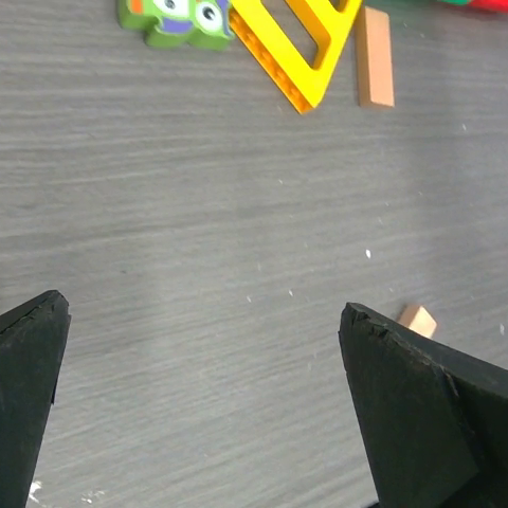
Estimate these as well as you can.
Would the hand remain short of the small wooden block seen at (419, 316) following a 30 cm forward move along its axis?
nope

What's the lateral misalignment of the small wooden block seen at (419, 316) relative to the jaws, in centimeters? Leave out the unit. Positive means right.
16.8

